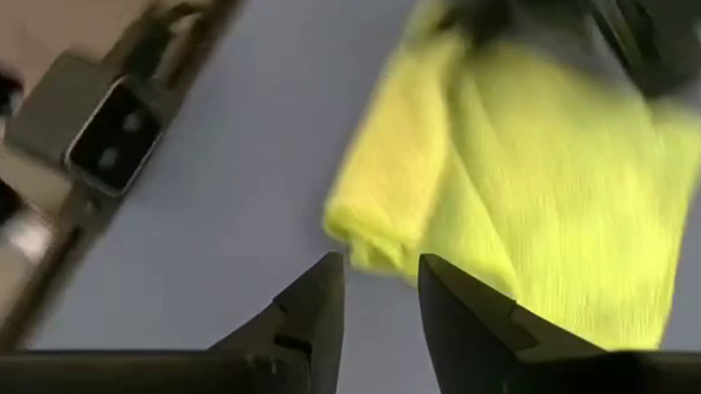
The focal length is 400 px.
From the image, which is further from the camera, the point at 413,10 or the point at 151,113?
the point at 413,10

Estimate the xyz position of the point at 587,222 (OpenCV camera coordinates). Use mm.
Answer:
(138, 15, 235)

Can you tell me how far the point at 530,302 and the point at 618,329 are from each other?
5.5cm

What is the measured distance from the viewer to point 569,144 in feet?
0.789

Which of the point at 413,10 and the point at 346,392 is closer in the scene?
the point at 346,392

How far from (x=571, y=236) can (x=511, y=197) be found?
0.042 m

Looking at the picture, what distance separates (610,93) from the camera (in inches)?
9.66

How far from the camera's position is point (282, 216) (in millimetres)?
213

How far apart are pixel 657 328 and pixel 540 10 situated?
0.638 ft

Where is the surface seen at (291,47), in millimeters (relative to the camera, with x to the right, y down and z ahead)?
(-36, -92, 243)

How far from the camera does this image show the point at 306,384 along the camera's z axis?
0.179 ft

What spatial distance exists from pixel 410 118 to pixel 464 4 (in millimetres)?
86

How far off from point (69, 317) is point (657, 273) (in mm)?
320

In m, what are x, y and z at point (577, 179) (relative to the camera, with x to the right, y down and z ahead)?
(0.134, -0.010, 0.237)

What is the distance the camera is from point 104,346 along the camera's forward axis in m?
0.181

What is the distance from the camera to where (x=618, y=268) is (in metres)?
0.234

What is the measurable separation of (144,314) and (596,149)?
0.883 feet

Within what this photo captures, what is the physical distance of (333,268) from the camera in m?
0.092

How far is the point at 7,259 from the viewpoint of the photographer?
18.4cm

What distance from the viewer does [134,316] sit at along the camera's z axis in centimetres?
18.7
